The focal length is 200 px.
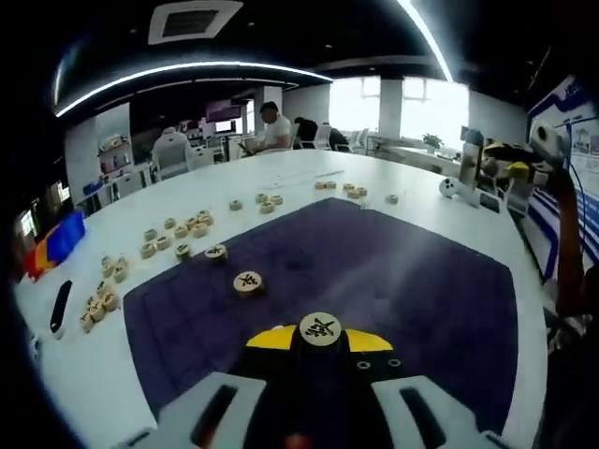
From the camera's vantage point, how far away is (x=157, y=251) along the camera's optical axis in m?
0.227

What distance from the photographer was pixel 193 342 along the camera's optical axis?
0.122 m

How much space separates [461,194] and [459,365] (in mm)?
500

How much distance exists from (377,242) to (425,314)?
0.399 ft

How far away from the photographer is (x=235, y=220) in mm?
305

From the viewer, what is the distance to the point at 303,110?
5.360m

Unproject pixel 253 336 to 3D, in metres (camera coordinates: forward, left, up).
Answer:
(0.136, 0.047, -0.074)

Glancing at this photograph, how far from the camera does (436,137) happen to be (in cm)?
233.4

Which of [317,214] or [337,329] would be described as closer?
[337,329]

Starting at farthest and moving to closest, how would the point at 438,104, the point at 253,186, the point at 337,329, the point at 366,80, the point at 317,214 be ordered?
1. the point at 366,80
2. the point at 438,104
3. the point at 253,186
4. the point at 317,214
5. the point at 337,329

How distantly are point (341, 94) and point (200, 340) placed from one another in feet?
19.736

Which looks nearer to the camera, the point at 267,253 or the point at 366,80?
the point at 267,253

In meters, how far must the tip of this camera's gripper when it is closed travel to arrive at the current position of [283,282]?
0.070

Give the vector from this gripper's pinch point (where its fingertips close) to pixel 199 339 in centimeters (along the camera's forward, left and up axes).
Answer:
(0.2, 9.0, -2.9)

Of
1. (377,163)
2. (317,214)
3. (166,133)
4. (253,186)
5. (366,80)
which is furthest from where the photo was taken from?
(366,80)

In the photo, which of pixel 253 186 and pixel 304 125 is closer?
pixel 253 186

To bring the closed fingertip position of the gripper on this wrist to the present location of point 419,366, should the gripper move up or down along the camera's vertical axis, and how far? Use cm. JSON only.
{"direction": "down", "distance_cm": 4.2}

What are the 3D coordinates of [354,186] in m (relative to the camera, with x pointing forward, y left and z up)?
(0.469, -0.100, 0.134)

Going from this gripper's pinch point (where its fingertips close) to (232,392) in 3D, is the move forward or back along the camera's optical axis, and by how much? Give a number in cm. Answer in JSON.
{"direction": "back", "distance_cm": 7.6}

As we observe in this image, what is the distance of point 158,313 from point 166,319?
14 millimetres

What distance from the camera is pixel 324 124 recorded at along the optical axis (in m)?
3.430

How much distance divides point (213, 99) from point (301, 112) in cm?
287.0

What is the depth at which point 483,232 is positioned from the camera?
28.9 centimetres

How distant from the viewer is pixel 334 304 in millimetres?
166

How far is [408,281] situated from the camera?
189 millimetres

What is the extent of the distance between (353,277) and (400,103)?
16.856ft

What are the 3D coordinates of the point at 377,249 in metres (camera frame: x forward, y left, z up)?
(0.238, -0.080, -0.011)
